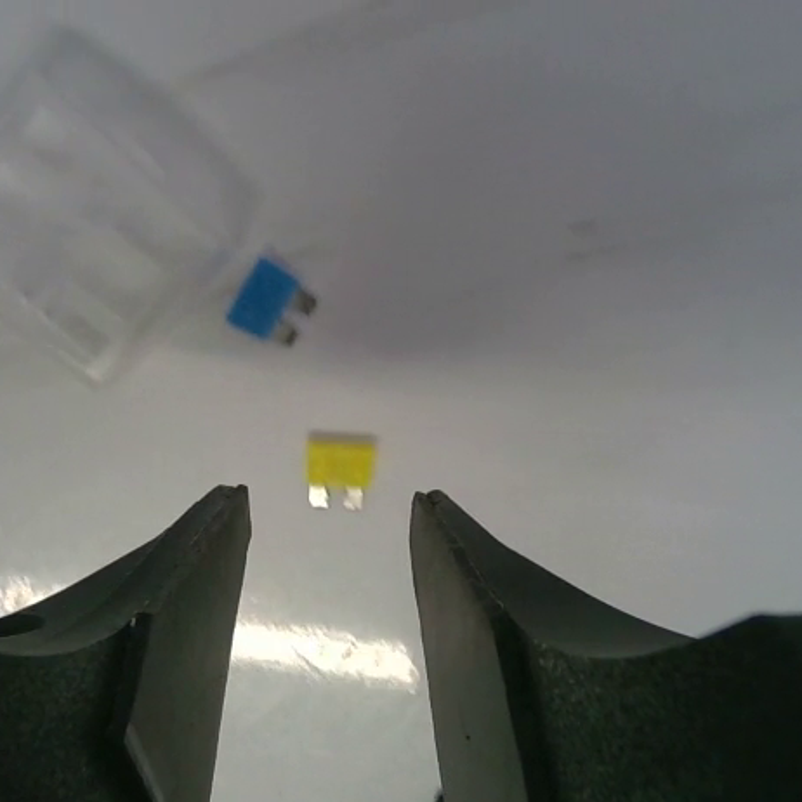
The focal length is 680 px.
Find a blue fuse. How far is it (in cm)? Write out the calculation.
Position in the image: (273, 294)
Opposite edges: (255, 334), (292, 274)
Span in the image = √((292 - 255)² + (334 - 274)²) = 70 px
Real span ≈ 1.9 cm
Distance = focal length · real span / span in the image = 680 · 1.9 / 70 = 18.5 cm
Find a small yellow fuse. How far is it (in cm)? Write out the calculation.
Position in the image: (339, 459)
Opposite edges: (308, 469), (374, 472)
Span in the image = √((374 - 308)² + (472 - 469)²) = 66 px
Real span ≈ 1.9 cm
Distance = focal length · real span / span in the image = 680 · 1.9 / 66 = 19.6 cm
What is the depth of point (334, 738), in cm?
21.5
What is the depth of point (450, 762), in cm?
10.0
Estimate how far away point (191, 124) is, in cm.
16.7
